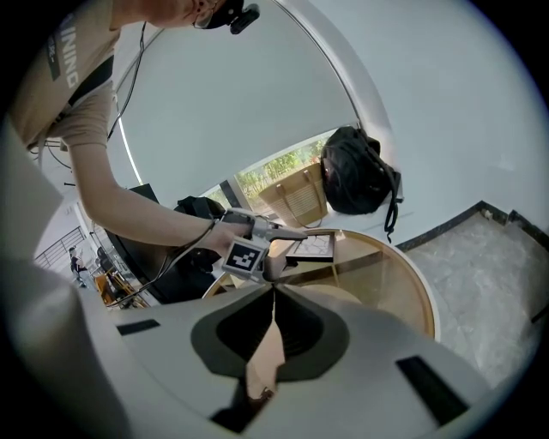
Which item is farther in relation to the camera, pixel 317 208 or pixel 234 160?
pixel 234 160

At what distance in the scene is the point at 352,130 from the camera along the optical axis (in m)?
0.348

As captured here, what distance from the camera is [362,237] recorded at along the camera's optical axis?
0.329 m

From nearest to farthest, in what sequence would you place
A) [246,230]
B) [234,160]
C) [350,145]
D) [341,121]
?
[246,230] → [350,145] → [341,121] → [234,160]

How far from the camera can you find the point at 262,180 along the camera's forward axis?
3.022 ft

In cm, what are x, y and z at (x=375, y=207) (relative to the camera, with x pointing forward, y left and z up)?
(47.1, -42.5, 4.8)

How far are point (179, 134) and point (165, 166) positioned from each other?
284 millimetres

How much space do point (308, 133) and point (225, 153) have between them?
47.3 centimetres

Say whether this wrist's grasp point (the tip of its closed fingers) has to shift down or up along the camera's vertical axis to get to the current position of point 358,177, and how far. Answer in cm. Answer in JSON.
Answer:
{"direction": "up", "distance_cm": 18.9}

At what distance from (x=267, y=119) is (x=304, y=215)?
21.04 inches

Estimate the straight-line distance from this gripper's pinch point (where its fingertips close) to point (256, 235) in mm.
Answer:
130

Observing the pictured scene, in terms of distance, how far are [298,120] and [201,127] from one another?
574 mm

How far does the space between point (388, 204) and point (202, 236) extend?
68.7 centimetres

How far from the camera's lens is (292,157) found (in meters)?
0.864

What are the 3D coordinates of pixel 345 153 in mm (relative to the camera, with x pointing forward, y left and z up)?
(363, -226, 214)

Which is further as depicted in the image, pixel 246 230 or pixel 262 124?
pixel 262 124

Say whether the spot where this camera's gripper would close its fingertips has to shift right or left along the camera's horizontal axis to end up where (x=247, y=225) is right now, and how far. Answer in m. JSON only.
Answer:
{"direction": "left", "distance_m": 0.048}

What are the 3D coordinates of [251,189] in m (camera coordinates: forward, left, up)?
(0.928, 0.173, 0.221)

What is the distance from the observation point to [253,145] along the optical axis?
0.641 meters

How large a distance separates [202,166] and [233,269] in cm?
78.5

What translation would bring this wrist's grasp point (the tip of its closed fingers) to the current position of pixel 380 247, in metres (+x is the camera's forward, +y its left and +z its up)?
(0.169, -0.277, -0.020)

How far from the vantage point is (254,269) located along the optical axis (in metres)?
0.203

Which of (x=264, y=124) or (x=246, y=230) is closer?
(x=246, y=230)

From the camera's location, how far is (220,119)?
594mm

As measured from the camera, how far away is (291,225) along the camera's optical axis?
2.204 feet

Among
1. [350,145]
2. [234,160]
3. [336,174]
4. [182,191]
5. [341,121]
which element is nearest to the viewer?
[350,145]

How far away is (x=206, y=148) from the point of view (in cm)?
67.8
